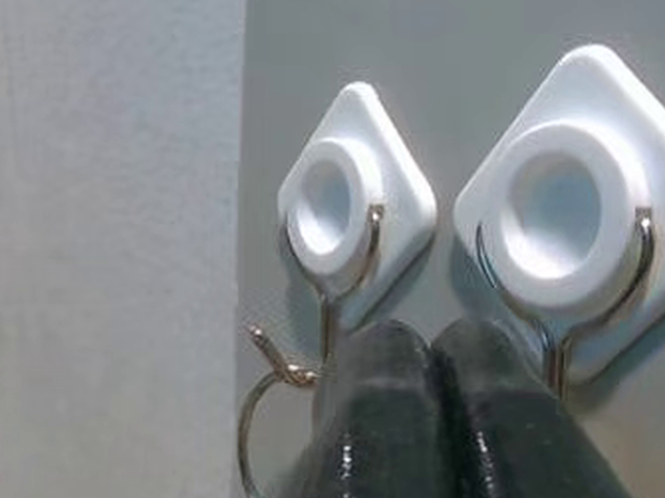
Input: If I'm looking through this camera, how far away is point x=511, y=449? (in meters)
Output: 0.067
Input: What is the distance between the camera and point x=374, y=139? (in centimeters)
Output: 16.2
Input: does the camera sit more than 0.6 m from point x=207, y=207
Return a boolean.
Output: false
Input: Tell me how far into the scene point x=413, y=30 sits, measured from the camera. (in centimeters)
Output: 15.9
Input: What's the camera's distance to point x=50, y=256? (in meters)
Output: 0.345
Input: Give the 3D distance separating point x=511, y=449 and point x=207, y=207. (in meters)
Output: 0.177
